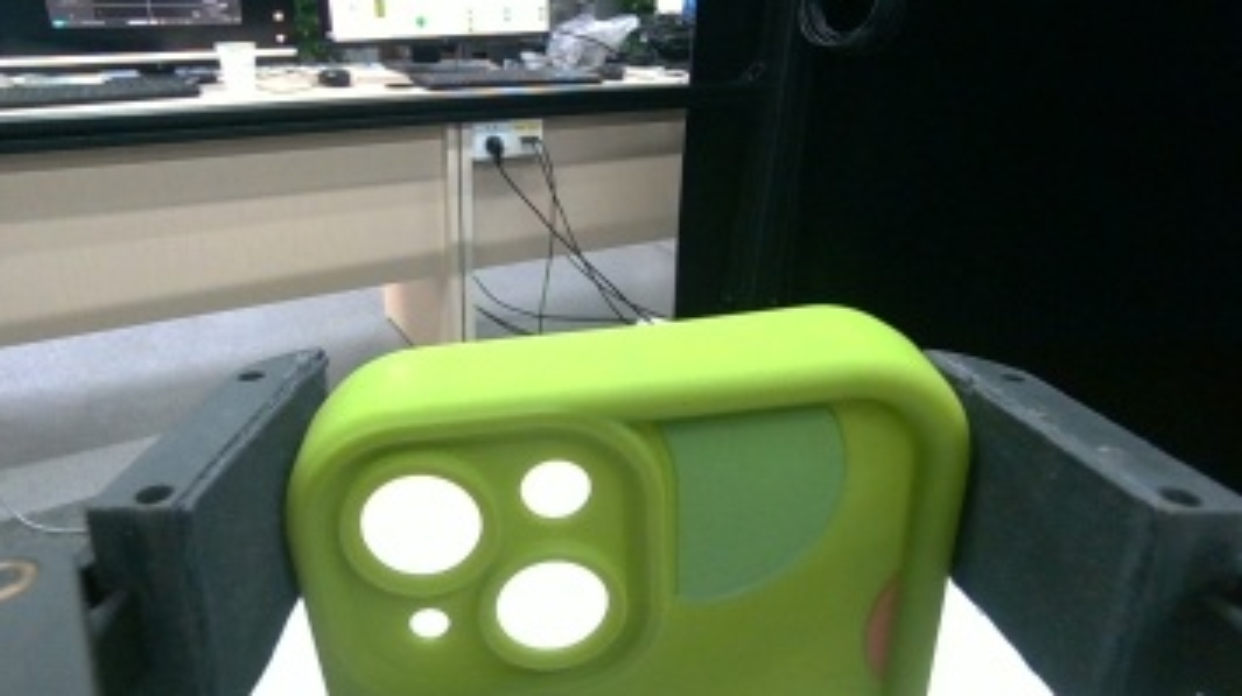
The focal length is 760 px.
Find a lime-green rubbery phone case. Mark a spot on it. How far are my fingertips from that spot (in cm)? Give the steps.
Where the fingertips would meet: pixel (618, 391), depth ≈ 11.4 cm
Lime-green rubbery phone case: pixel (624, 515), depth ≈ 8.5 cm
Ahead = object depth - fingertip depth = 8.5 - 11.4 = -2.9 cm
Right of the fingertips ≈ -0.2 cm
Down from the fingertips ≈ 1.2 cm
Distance = √(ahead² + right² + down²) = √((-2.9)² + (-0.2)² + 1.2²) = 3.1 cm
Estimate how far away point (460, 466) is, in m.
0.082
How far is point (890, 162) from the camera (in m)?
1.298
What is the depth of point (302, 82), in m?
1.563
